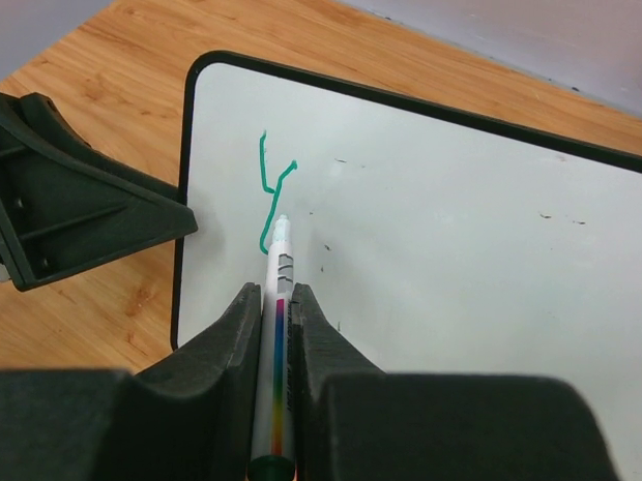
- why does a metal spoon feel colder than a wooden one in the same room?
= Metal conducts heat away from your hand faster than wood does, so it feels colder at the same temperature.
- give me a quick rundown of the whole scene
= A whiteboard with a black edge lies on a light wood surface, with a green branching line and a few small dark marks on it. The black gripper at the bottom holds a white marker over the board, at the lower end of the green line. Another black gripper-like part reaches in from the left to the board's edge.
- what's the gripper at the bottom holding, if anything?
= It's holding a white marker with a rainbow-coloured stripe along its side.
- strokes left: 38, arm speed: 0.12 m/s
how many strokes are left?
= 38 strokes
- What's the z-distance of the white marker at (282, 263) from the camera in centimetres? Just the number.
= 16.1
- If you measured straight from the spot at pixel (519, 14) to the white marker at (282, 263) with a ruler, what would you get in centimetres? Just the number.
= 44.8
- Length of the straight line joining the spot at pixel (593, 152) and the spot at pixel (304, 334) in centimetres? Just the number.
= 14.5
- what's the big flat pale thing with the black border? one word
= Whiteboard
